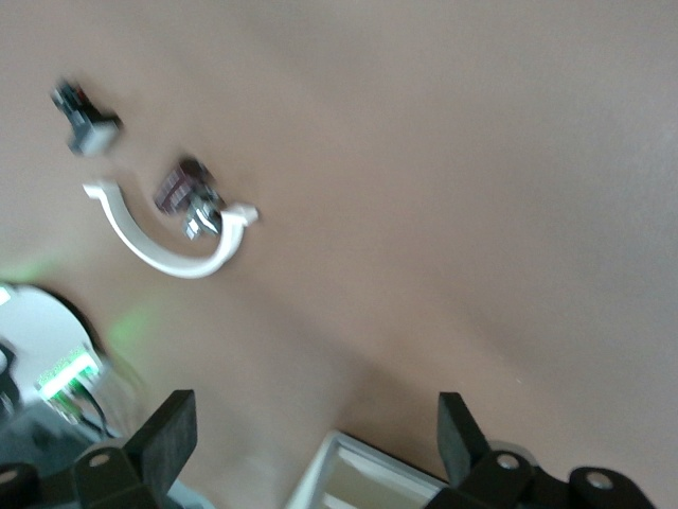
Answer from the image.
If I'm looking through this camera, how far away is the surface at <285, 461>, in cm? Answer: 63.9 centimeters.
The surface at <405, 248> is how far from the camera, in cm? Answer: 38.8 centimeters.
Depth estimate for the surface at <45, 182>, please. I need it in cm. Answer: 48.4 centimeters.
